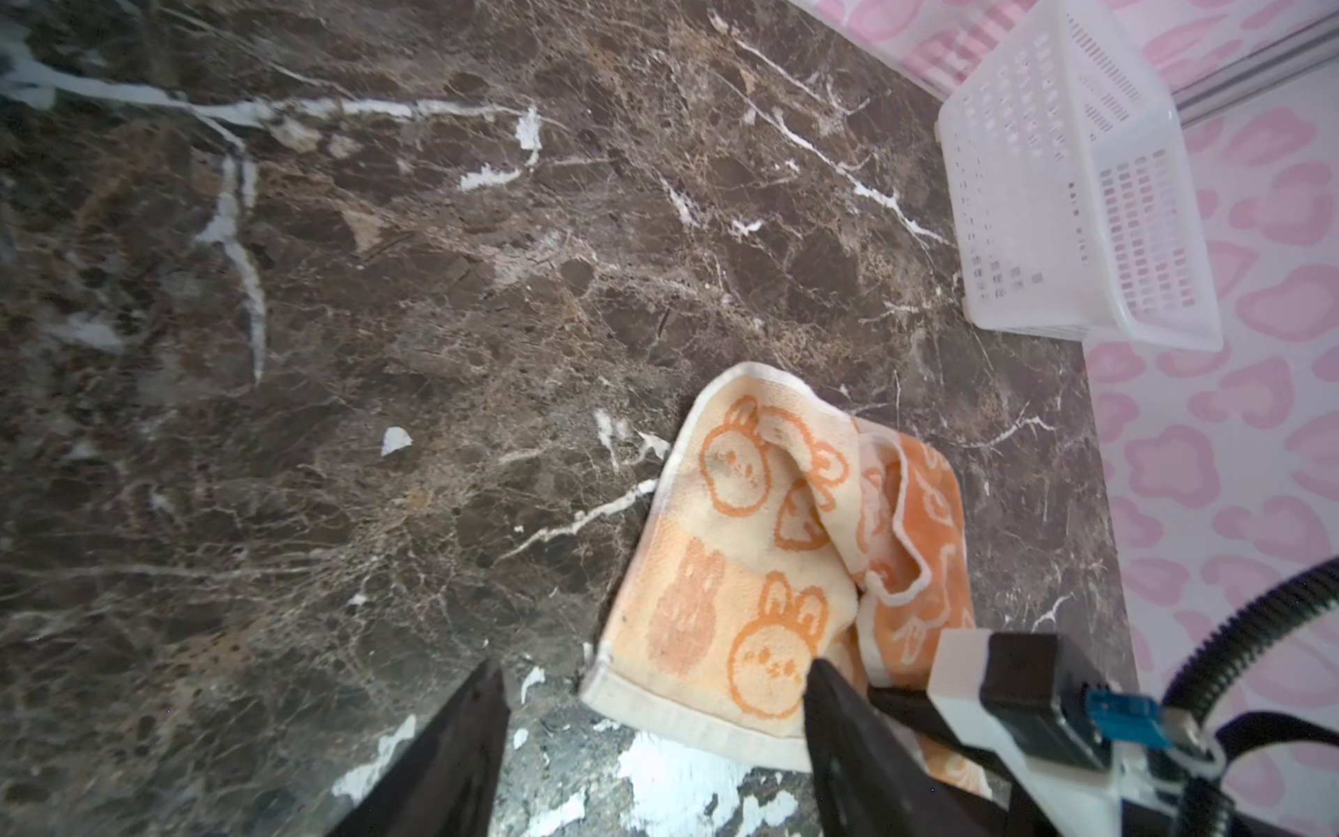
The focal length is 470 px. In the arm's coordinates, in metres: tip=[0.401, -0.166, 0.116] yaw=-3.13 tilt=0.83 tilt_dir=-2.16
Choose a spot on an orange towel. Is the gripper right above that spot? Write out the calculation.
Orange towel: pixel (802, 556)
Where the gripper would land: (501, 605)
Gap right in the picture ≈ 0.159 m
Gap up in the picture ≈ 0.010 m
Picture right, in the arm's axes = (cos(yaw), sin(yaw)) = (cos(-3.13), sin(-3.13)) = (-1.000, -0.012)
Picture up, in the arm's axes = (-sin(yaw), cos(yaw)) = (0.012, -1.000)
Move = gap right × picture right + gap up × picture up = 0.159 × (-1.000, -0.012) + 0.010 × (0.012, -1.000) = (-0.159, -0.012) m
Goal = tip + move = (0.401, -0.166) + (-0.159, -0.012) = (0.242, -0.178) m
Length of the move = √((-0.159)² + (-0.012)²) = 0.159 m
Lined up (within 0.02 m)? 0.159 ≥ 0.02, so no
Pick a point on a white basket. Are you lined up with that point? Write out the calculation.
White basket: pixel (1076, 210)
Where the gripper would land: (501, 605)
Gap right in the picture ≈ 0.346 m
Gap up in the picture ≈ 0.219 m
Picture right, in the arm's axes = (cos(yaw), sin(yaw)) = (cos(-3.13), sin(-3.13)) = (-1.000, -0.012)
Picture up, in the arm's axes = (-sin(yaw), cos(yaw)) = (0.012, -1.000)
Move = gap right × picture right + gap up × picture up = 0.346 × (-1.000, -0.012) + 0.219 × (0.012, -1.000) = (-0.343, -0.223) m
Goal = tip + move = (0.401, -0.166) + (-0.343, -0.223) = (0.058, -0.389) m
Length of the move = √((-0.343)² + (-0.223)²) = 0.409 m
Lined up (within 0.02 m)? 0.409 ≥ 0.02, so no
